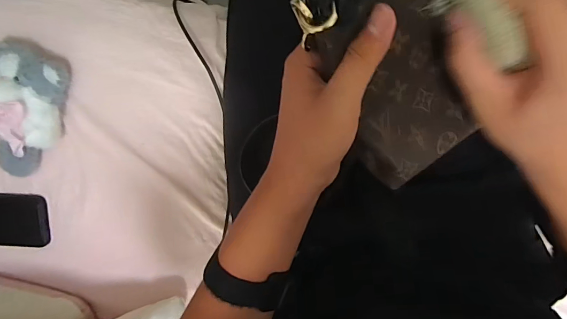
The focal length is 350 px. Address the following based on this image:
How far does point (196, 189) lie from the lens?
519 millimetres

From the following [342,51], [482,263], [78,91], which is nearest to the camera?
[342,51]

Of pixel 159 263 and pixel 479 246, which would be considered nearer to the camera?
pixel 479 246

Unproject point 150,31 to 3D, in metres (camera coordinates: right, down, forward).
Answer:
(-0.178, -0.175, 0.481)

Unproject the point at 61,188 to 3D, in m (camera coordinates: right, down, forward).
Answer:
(-0.323, 0.041, 0.538)

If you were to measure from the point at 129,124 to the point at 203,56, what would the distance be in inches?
5.53

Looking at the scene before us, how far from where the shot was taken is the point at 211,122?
490mm

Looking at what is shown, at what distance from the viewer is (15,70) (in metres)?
0.457

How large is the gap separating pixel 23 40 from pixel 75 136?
13.8 cm

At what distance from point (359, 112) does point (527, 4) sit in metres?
0.105

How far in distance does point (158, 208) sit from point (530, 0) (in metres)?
0.498

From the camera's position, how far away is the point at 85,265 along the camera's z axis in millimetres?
558

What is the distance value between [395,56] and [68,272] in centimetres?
58.0

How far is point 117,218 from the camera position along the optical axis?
0.533 metres

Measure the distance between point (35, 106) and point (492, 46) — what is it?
52.4 cm

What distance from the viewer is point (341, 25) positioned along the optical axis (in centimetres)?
18.7

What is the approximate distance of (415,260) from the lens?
494mm

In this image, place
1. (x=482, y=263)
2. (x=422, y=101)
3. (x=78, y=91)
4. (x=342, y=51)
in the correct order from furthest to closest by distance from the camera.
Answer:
(x=78, y=91), (x=482, y=263), (x=422, y=101), (x=342, y=51)

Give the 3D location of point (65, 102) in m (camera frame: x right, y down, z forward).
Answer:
(-0.298, -0.080, 0.501)

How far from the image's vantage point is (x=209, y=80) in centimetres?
46.9

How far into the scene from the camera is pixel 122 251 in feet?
1.785

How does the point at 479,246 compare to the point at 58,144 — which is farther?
the point at 58,144

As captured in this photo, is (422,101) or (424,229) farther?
(424,229)
